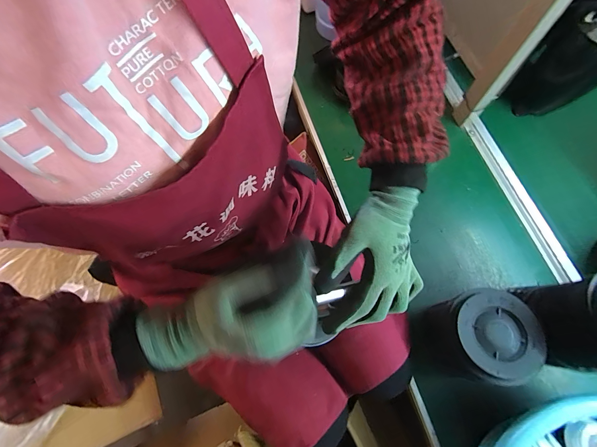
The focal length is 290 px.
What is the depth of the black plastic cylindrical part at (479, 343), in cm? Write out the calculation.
Edge pixels: (412, 336), (545, 337)
Real span ≈ 20.2 cm
Apparent span = √((545 - 412)² + (337 - 336)²) = 133 px
Depth = focal length × real span / apparent span = 290 × 20.2 / 133 = 44.0 cm
